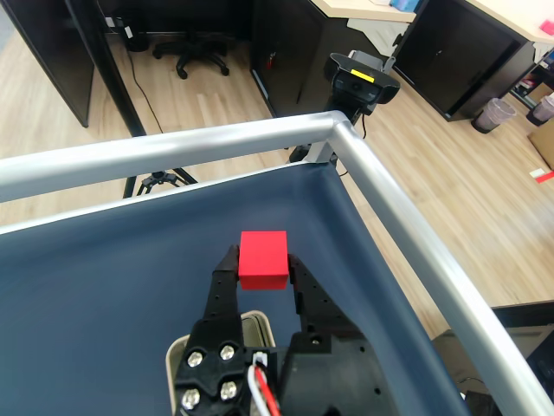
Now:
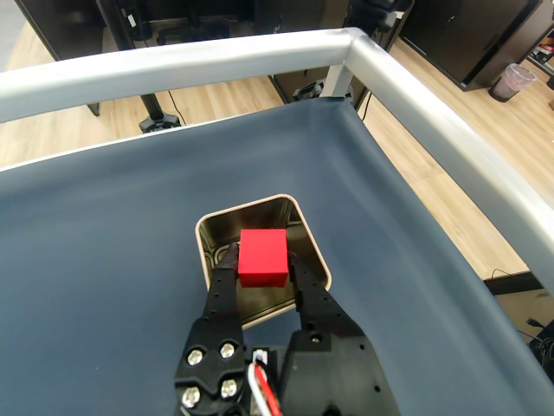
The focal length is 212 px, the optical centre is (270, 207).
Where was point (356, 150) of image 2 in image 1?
[336, 219]
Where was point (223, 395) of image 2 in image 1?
on the gripper
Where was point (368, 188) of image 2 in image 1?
[345, 262]
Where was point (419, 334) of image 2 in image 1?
out of view
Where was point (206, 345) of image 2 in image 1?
on the gripper
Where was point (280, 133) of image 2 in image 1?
[264, 199]
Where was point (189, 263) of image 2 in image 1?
[165, 350]
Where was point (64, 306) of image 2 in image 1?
[40, 398]
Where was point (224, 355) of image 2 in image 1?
on the gripper
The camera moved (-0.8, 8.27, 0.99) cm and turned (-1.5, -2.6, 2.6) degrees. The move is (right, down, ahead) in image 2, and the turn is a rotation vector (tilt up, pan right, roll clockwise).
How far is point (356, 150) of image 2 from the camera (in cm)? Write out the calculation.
In image 1: (336, 219)
Lens distortion: small
Corrected for the turn = (336, 219) rotated by (1.5, 2.6, -2.6) degrees = (347, 210)
Shift in y = 210 - 150 = 60 px
Pixels from centre = 210 - 207 = 3 px
Depth = (focal length * move down - pixels from centre * move ahead) / shift = (212 * 8.27 - 3 * 0.99) / 60 = (1753.24 - 2.97) / 60 = 1750.27 / 60 = 29.2 cm
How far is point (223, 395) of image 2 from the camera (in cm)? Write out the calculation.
In image 1: it moves with the camera, so can't triangulate
Depth by eye ~ 6.7 cm
